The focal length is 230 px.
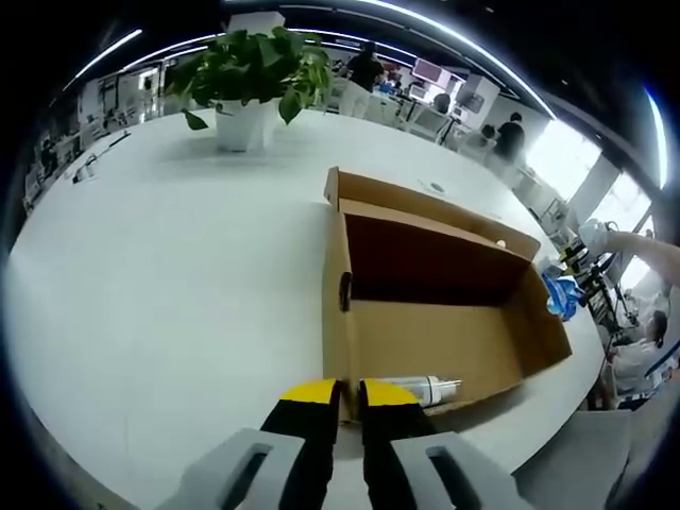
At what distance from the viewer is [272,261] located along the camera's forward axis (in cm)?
24.5

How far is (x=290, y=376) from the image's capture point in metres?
0.176

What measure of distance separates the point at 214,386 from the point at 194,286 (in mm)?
109

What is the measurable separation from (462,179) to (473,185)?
0.151ft

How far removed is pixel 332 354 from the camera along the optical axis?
0.147 m

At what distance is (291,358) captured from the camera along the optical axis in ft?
0.613

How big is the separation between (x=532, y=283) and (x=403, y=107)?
3.160m

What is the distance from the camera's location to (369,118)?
233.4cm

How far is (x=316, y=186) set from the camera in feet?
1.196

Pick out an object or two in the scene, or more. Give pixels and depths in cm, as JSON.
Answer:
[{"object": "white table", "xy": [159, 266], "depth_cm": 19.5}]

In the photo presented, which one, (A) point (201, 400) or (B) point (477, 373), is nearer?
(A) point (201, 400)

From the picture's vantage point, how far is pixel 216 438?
0.400 feet

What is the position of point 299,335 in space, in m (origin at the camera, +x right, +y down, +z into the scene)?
(-0.049, 0.056, 0.202)

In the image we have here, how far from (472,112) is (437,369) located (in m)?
3.944

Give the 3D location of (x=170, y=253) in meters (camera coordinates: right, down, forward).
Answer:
(-0.222, -0.028, 0.209)

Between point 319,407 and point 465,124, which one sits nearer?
point 319,407

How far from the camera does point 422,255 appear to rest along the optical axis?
0.213 meters

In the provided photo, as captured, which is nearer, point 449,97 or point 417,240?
point 417,240
